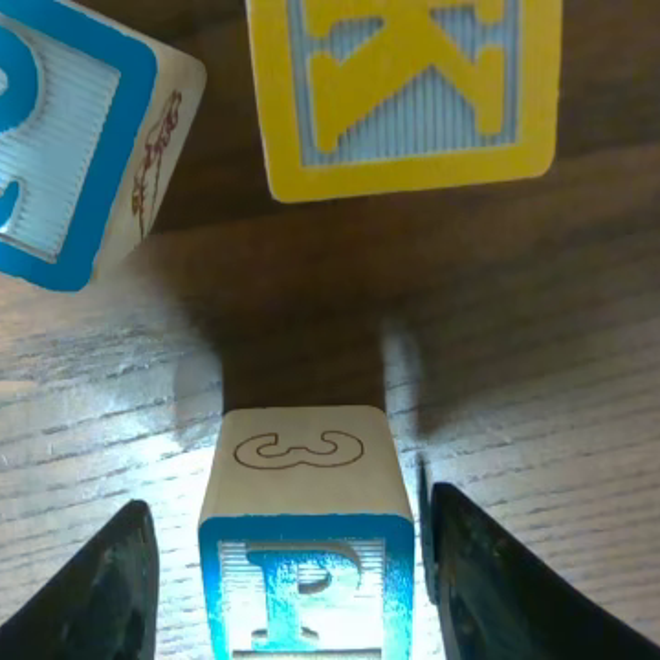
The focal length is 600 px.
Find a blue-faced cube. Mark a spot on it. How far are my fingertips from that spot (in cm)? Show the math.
Where the fingertips would meet: pixel (273, 546), depth ~ 9.5 cm
Blue-faced cube: pixel (307, 525), depth ~ 7.8 cm
Forward = object depth - fingertip depth = 7.8 - 9.5 = -1.7 cm
Right of the fingertips ~ 0.4 cm
Down from the fingertips ~ -0.9 cm
Distance = sqrt(forward**2 + right**2 + down**2) = sqrt((-1.7)**2 + 0.4**2 + (-0.9)**2) = 2.0 cm
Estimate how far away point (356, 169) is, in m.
0.063
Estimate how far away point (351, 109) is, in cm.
6.0
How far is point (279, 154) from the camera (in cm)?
6.2
